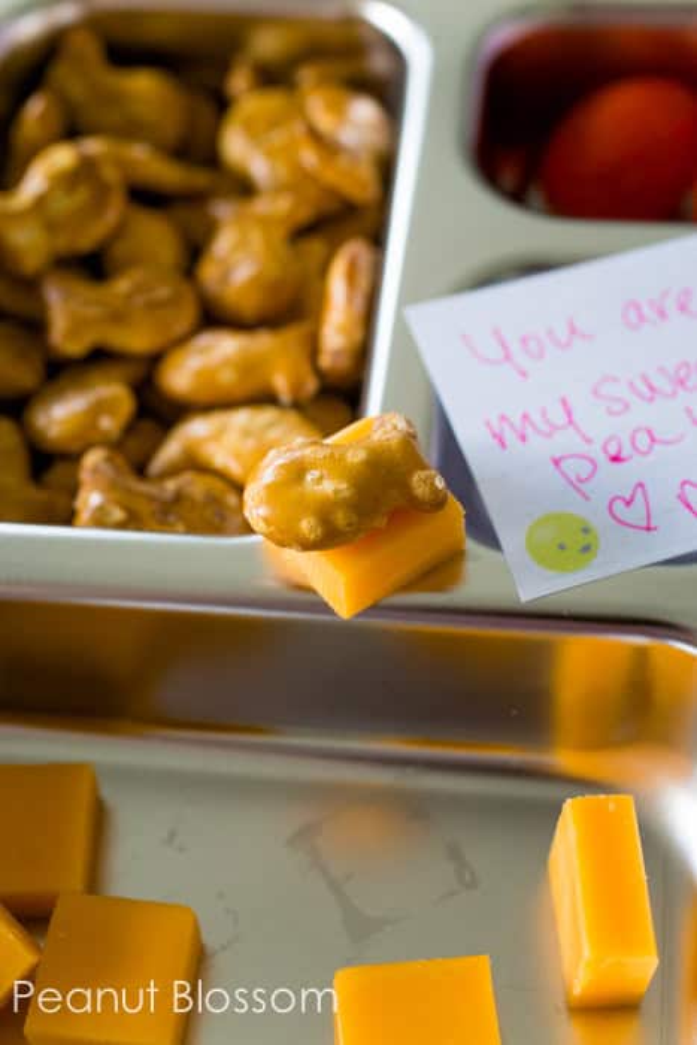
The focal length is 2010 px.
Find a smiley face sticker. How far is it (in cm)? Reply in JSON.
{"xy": [561, 542], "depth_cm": 22.9}
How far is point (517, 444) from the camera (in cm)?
24.0
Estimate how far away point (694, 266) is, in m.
0.26
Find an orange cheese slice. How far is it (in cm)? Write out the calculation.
Pixel: (602, 902)
Edges: (593, 796), (611, 1005)
Size in pixels = sqrt((611 - 593)^2 + (1005 - 796)^2) = 210 px
Real size ≈ 2.2 cm
Distance = focal length * real size / size in pixels = 2010 * 2.2 / 210 = 21.1 cm
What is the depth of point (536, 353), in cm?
24.9
